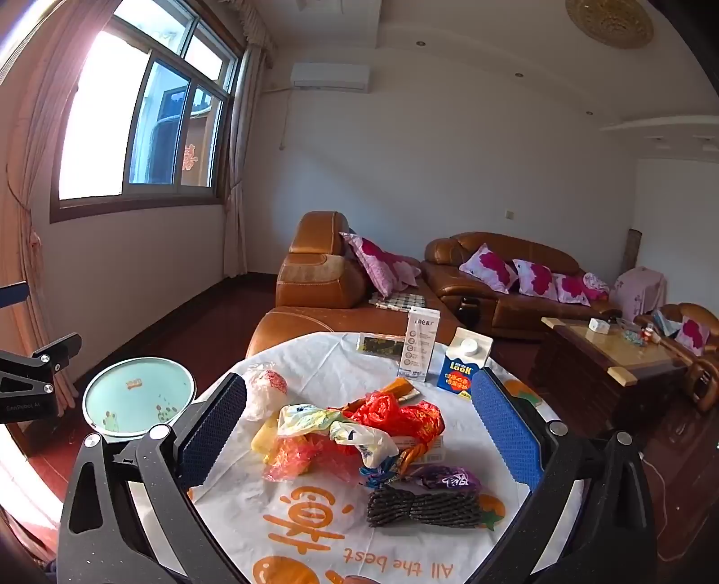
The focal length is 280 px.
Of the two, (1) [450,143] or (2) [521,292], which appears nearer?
(2) [521,292]

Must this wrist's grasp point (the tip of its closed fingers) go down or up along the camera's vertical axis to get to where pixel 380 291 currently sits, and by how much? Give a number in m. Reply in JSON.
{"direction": "up", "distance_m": 0.059}

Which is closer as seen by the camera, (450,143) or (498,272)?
(498,272)

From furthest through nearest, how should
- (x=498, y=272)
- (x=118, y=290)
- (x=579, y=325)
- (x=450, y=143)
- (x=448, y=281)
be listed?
(x=450, y=143) → (x=498, y=272) → (x=448, y=281) → (x=579, y=325) → (x=118, y=290)

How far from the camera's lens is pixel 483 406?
0.098 m

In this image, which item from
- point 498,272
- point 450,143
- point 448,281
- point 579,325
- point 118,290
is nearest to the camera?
point 118,290

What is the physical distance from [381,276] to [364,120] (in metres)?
1.855

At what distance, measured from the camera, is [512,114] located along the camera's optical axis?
2.329 metres

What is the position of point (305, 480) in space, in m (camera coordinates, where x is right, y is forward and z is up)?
(-0.057, 0.262, -0.212)

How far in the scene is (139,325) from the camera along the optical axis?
136.2cm

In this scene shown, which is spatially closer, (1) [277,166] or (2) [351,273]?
(2) [351,273]

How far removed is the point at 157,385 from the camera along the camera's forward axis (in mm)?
439

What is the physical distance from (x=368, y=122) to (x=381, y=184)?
0.692 meters

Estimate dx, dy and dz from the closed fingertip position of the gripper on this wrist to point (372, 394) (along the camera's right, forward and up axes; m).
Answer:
(0.019, 0.181, -0.080)

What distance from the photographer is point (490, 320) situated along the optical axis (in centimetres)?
201.5

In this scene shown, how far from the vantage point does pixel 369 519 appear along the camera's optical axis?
213mm

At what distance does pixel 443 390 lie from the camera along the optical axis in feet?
1.530

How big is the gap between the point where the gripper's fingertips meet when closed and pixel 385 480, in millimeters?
197

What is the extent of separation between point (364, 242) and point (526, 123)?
2.667 m

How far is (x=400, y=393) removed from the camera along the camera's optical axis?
17.17 inches

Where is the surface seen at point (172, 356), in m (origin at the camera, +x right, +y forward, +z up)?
(-1.135, 1.420, -0.383)

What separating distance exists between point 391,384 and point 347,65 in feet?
9.908

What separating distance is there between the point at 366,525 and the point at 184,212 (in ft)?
7.161

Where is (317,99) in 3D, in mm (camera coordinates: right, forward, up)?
(-402, 2363, 2054)

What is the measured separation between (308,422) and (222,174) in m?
2.648

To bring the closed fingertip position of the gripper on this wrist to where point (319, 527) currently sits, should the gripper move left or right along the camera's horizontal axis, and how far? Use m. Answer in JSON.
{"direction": "left", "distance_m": 0.036}

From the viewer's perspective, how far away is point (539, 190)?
8.463 ft
